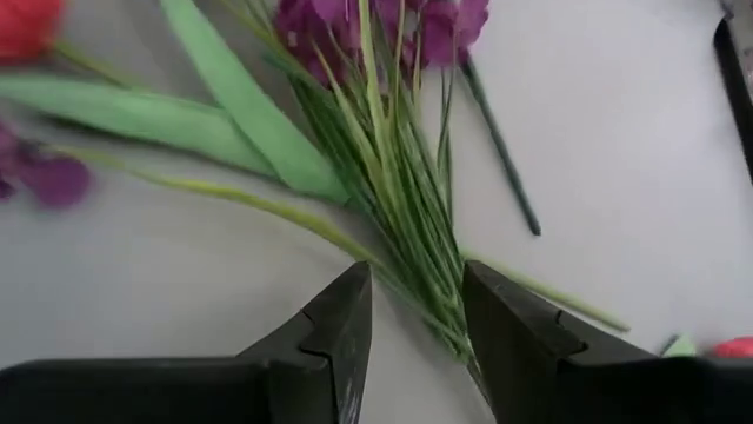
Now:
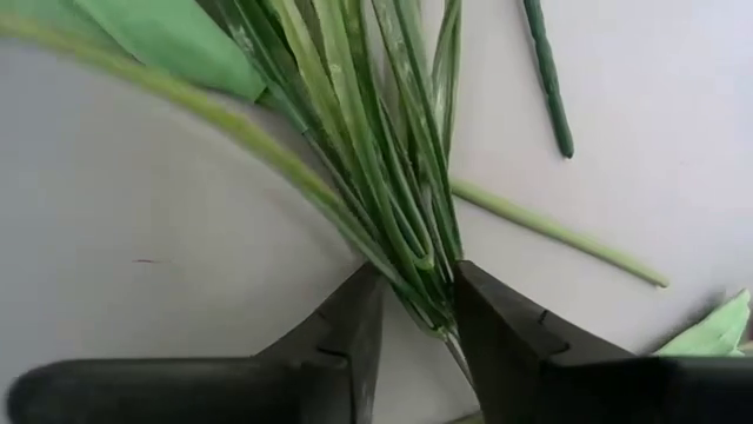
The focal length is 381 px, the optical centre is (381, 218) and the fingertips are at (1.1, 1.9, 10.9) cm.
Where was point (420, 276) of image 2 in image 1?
[447, 312]
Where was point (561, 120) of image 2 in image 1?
[529, 209]
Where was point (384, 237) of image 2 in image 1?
[421, 282]
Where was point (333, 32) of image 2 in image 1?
[385, 151]
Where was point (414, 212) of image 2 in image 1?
[440, 263]
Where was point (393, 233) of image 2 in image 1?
[427, 278]
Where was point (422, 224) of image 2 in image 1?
[446, 272]
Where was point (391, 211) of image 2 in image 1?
[424, 263]
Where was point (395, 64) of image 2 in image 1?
[418, 172]
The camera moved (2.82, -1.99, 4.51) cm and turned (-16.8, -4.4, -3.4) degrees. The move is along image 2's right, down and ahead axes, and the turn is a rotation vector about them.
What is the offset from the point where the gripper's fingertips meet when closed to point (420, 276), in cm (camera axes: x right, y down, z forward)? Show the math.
Match in image 1: (447, 312)
Lens distortion: small
With the camera's turn undone = (447, 312) rotated by (16.8, 4.4, 3.4) degrees = (473, 204)
Shift in y = 204 - 276 = -72 px
Pixels from centre = 204 - 218 = -14 px
Depth = (focal length * move down - pixels from centre * move ahead) / shift = (381 * (-1.99) - (-14) * 4.51) / (-72) = (-758.19 - (-63.14)) / (-72) = -695.05 / (-72) = 9.7 cm
Right of the camera = (x - centre x) * depth / focal length = (420 - 381) * 9.7 / 381 = 1.0 cm
Down from the camera = (y - centre y) * depth / focal length = (276 - 218) * 9.7 / 381 = 1.5 cm
Offset = (right, down, depth) - fingertips = (1.0, 1.5, 9.7) - (1.1, 1.9, 10.9) = (-0.1, -0.4, -1.2) cm
Between the fingers? yes
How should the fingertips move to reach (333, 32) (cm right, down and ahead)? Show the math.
Match in image 1: (385, 151)
Lens distortion: small
With the camera's turn undone = (385, 151) rotated by (16.8, 4.4, 3.4) degrees = (424, 27)
Shift in x = 424 - 333 = 91 px
Pixels from centre = 424 - 381 = 43 px
Depth = (focal length * move right - pixels from centre * move ahead) / shift = (381 * 2.82 - 43 * 4.51) / 91 = (1074.42 - 193.93) / 91 = 880.49 / 91 = 9.7 cm
Right of the camera = (x - centre x) * depth / focal length = (333 - 381) * 9.7 / 381 = -1.2 cm
Down from the camera = (y - centre y) * depth / focal length = (32 - 218) * 9.7 / 381 = -4.7 cm
Offset = (right, down, depth) - fingertips = (-1.2, -4.7, 9.7) - (1.1, 1.9, 10.9) = (-2.3, -6.6, -1.2) cm
Between the fingers? no
